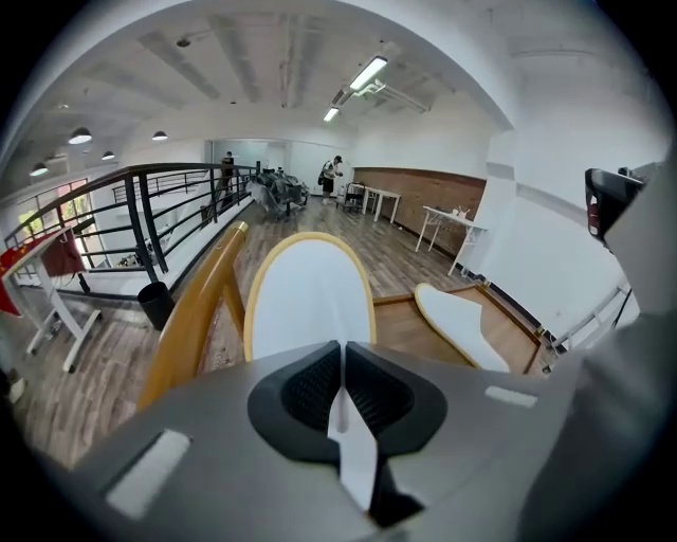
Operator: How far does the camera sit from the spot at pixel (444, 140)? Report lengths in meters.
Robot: 2.152 meters
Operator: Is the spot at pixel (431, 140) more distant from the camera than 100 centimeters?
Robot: yes
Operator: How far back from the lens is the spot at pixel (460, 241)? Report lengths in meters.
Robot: 2.314 meters
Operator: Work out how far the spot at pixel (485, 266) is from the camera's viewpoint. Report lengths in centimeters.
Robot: 184.1 centimeters
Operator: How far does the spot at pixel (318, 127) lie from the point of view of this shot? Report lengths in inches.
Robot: 178.9 inches
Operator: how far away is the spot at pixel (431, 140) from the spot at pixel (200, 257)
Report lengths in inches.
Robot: 167.9 inches
